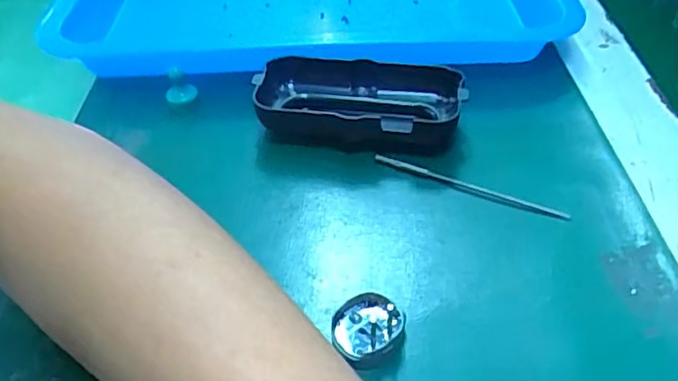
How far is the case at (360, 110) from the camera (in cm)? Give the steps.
Opposite edges: (252, 98), (460, 110)
Real span ≈ 11.4 cm
Span in the image = √((460 − 252)² + (110 − 98)²) = 208 px
Focal length ≈ 590 px
Depth = focal length × real span ÷ span in the image = 590 × 11.4 ÷ 208 = 32.3 cm
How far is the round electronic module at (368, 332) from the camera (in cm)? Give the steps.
Opposite edges: (331, 327), (405, 327)
Real span ≈ 2.9 cm
Span in the image = 405 − 331 = 74 px
Depth = focal length × real span ÷ span in the image = 590 × 2.9 ÷ 74 = 23.1 cm
